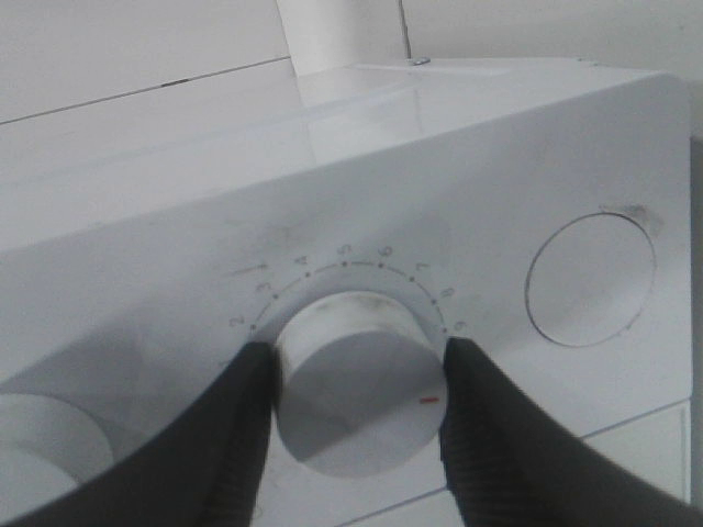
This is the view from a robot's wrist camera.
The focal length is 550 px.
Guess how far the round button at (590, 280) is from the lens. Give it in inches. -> Depth: 5.3 in.
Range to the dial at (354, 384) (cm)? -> About 10.7 cm from the camera.
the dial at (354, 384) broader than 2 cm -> yep
